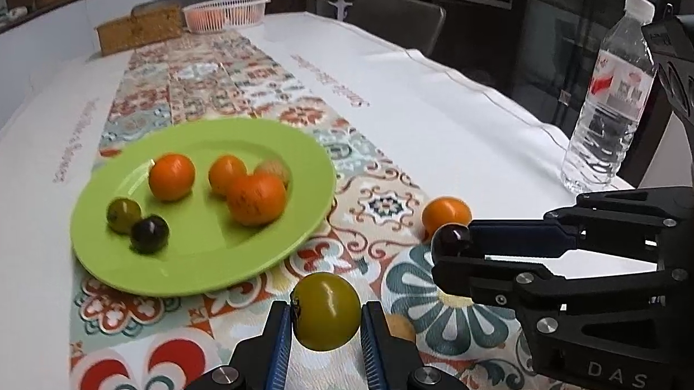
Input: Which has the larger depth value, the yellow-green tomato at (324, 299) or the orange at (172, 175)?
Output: orange
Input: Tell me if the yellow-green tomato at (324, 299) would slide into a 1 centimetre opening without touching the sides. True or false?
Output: False
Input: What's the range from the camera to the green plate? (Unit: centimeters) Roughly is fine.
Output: 22
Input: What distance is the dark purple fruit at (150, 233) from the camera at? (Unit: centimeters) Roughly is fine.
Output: 21
